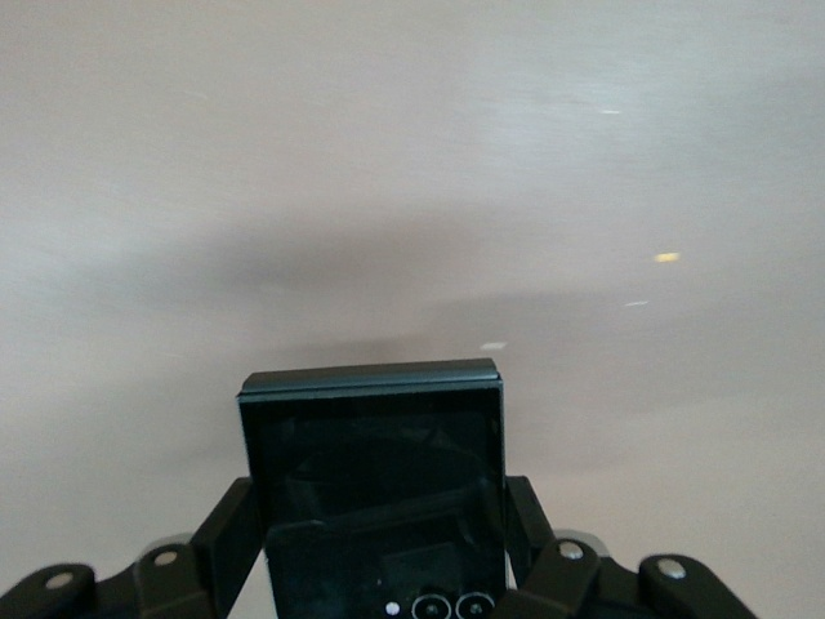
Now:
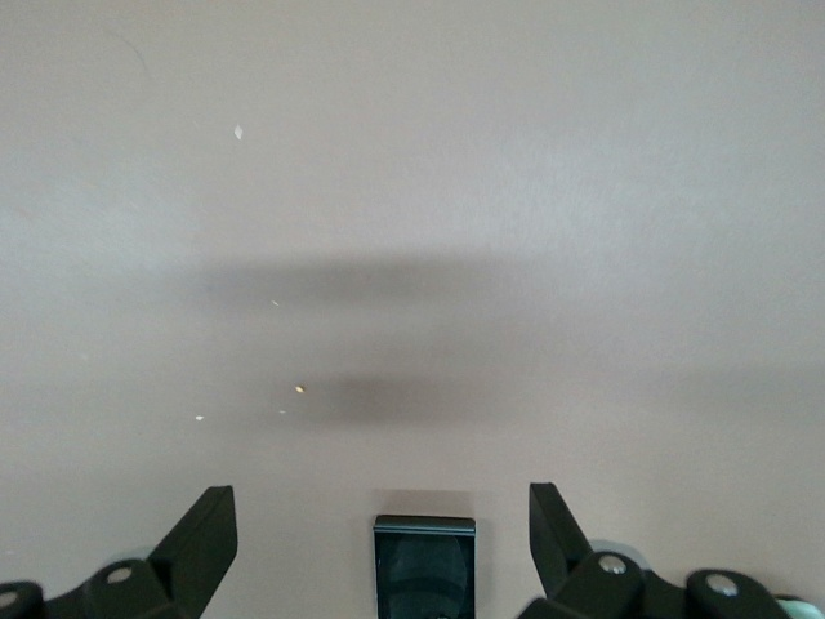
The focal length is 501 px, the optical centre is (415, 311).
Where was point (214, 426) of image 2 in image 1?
[526, 356]
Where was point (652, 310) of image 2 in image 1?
out of view
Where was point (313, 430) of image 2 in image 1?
[699, 322]
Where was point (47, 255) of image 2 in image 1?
[178, 128]
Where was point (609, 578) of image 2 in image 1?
on the gripper
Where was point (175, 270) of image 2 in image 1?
[424, 97]
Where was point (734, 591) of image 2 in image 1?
on the gripper
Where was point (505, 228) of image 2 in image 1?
out of view
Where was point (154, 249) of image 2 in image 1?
[377, 67]
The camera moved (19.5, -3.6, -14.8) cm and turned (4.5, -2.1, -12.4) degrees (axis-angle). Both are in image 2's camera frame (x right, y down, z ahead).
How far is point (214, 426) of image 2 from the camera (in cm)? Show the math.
In image 1: (526, 356)
Lens distortion: small
With the camera's turn undone = (526, 356) rotated by (-4.5, 2.1, 12.4) degrees = (530, 422)
Disparity in x = 530 − 214 = 316 px
Pixels from centre = 530 − 415 = 115 px
Depth = (focal length × move right − pixels from centre × move ahead) / disparity = (501 × 19.5 − 115 × (-14.8)) / 316 = (9769.5 − (-1702)) / 316 = 11471.5 / 316 = 36.3 cm
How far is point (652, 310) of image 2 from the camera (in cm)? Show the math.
In image 1: out of view, so can't triangulate
Depth ≈ 31.5 cm
